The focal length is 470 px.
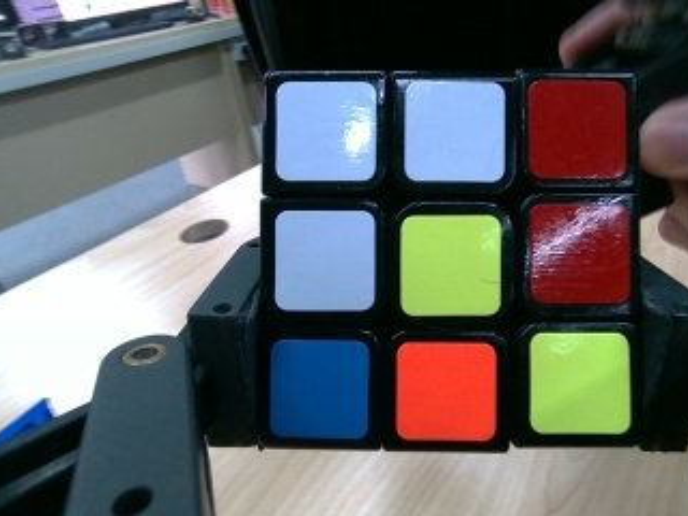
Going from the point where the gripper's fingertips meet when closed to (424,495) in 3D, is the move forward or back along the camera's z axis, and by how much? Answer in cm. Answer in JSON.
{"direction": "forward", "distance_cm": 10.9}

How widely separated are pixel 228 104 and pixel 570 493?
1.89 m

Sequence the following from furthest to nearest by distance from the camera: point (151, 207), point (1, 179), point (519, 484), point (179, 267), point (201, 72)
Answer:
1. point (151, 207)
2. point (201, 72)
3. point (1, 179)
4. point (179, 267)
5. point (519, 484)

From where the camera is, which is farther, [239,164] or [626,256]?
[239,164]

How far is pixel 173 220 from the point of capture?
20.69 inches

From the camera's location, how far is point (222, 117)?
73.61 inches

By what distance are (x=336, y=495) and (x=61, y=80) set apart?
5.154 feet

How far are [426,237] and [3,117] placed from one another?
1.61 meters

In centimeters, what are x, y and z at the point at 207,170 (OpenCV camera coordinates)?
(-64.9, -41.8, 229.5)

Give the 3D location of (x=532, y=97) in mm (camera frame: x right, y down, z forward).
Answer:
(30, -26, 73)

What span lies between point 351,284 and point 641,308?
4.8cm

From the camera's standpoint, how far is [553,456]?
0.734 ft

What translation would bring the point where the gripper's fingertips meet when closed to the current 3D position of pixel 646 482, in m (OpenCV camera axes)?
(0.122, 0.103, 0.095)

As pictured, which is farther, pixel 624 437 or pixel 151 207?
pixel 151 207

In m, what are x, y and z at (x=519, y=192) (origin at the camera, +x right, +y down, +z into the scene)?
(0.029, -0.011, 0.075)

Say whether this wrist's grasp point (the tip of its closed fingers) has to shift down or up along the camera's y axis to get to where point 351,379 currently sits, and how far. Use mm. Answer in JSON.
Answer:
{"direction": "down", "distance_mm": 18}

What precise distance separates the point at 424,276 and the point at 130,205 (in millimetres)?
2426

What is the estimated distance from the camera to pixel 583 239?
0.07 metres

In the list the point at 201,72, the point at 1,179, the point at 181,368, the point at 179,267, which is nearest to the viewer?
the point at 181,368

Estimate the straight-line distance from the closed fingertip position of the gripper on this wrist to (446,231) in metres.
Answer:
0.04

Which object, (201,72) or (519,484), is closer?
(519,484)

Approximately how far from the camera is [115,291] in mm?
418

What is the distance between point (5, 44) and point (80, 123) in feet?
1.16

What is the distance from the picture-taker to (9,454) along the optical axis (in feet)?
0.21

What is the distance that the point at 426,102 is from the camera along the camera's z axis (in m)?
0.07

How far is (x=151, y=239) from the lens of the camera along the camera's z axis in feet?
1.62

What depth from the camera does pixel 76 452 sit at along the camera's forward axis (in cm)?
6.8
